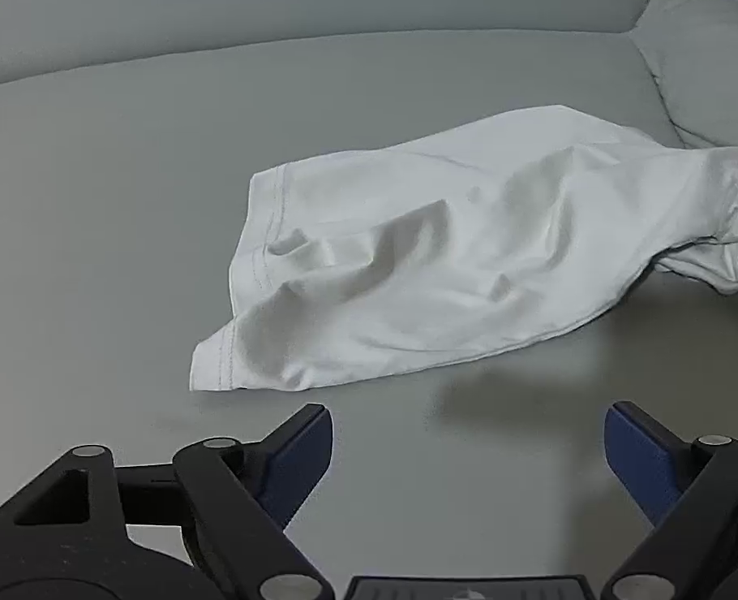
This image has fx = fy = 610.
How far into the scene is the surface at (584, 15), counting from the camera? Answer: 52.7cm
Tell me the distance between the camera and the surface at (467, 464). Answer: 25.1cm
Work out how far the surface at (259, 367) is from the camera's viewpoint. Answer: 29.3cm
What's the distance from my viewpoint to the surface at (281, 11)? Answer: 52.7cm
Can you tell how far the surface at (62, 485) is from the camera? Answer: 8.7cm
